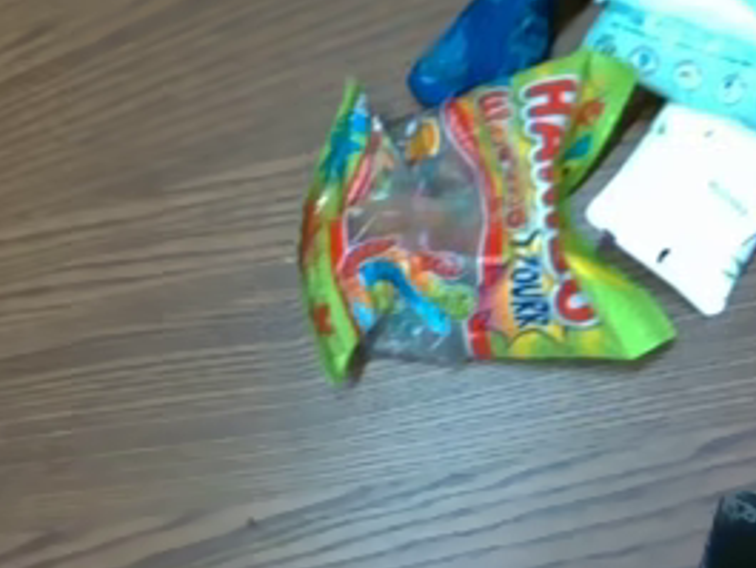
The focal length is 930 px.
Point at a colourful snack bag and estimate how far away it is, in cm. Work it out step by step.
Pixel: (457, 275)
Edges: (456, 99), (495, 358)
Size in pixels = sqrt((495 - 456)^2 + (358 - 99)^2) = 262 px
Real size: about 11.4 cm
Depth = focal length * real size / size in pixels = 930 * 11.4 / 262 = 40.5 cm
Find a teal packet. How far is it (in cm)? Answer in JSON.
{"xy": [743, 21], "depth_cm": 35.7}
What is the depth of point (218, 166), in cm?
48.1
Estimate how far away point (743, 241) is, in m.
0.37
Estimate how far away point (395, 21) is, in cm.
47.2
